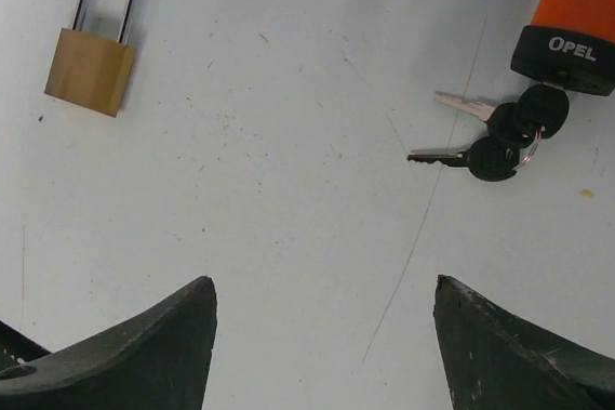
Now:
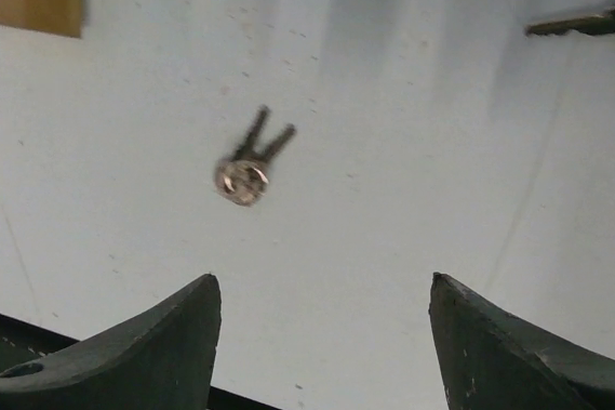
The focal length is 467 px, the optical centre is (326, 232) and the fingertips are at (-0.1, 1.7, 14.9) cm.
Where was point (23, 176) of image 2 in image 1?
[46, 208]
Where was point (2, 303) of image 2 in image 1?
out of view
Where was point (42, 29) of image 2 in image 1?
[92, 108]
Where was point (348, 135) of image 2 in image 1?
[280, 212]
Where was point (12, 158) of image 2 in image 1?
[43, 193]
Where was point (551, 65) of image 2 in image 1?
[423, 184]
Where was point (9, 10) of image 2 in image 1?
[75, 92]
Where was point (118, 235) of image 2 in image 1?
[101, 263]
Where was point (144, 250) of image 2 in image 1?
[117, 278]
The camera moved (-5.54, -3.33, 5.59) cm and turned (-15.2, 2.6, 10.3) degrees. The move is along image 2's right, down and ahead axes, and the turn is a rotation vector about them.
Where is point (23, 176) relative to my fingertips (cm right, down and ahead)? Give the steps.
In image 1: (46, 208)
Lens distortion: small
Corrected for the turn = (46, 208) rotated by (15.2, -2.6, -10.3) degrees = (-6, 134)
Shift in y = 134 − 176 = -42 px
Pixels from centre = 134 − 232 = -98 px
Depth = (focal length × move down − pixels from centre × move ahead) / shift = (467 × (-3.33) − (-98) × 5.59) / (-42) = (-1555.11 − (-547.82)) / (-42) = -1007.29 / (-42) = 24.0 cm
Right of the camera ≈ -15.8 cm
Down from the camera ≈ -2.9 cm
From the fingertips = (right, down, depth) − fingertips = (-15.8, -2.9, 24.0) − (-0.1, 1.7, 14.9) = (-15.7, -4.6, 9.1) cm
Between the fingers? no
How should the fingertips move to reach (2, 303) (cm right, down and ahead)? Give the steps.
In image 1: out of view, so can't triangulate
Estimated depth ≈ 27.9 cm
Right of the camera ≈ -19.6 cm
Down from the camera ≈ 4.3 cm
From the fingertips = (right, down, depth) − fingertips = (-19.6, 4.3, 27.9) − (-0.1, 1.7, 14.9) = (-19.5, 2.6, 13.0) cm
Between the fingers? no
